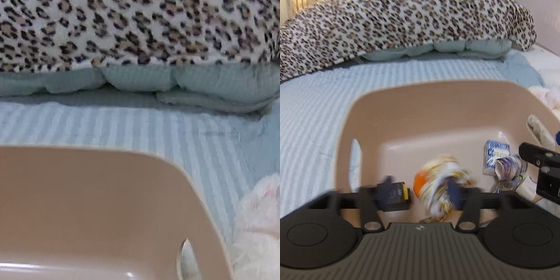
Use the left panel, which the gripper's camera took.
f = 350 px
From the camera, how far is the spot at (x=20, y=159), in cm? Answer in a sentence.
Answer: In this image, the depth of the spot at (x=20, y=159) is roughly 26.2 centimetres.
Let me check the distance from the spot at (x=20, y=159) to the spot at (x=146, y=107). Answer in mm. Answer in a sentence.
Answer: The 3D distance between the spot at (x=20, y=159) and the spot at (x=146, y=107) comes to 463 millimetres.
